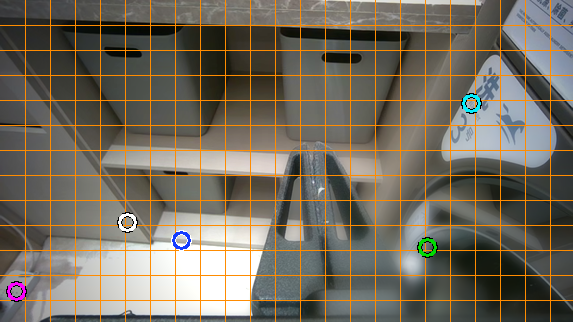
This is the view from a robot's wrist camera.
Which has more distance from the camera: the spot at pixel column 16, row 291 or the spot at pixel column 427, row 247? the spot at pixel column 16, row 291
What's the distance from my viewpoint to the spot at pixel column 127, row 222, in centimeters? approximately 93.2 centimetres
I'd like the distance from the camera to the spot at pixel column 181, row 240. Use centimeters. approximately 104.6 centimetres
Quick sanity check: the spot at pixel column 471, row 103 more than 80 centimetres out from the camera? no
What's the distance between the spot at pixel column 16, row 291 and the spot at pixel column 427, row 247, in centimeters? approximately 121.3 centimetres
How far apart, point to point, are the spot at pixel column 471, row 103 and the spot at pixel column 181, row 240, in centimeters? approximately 98.8 centimetres
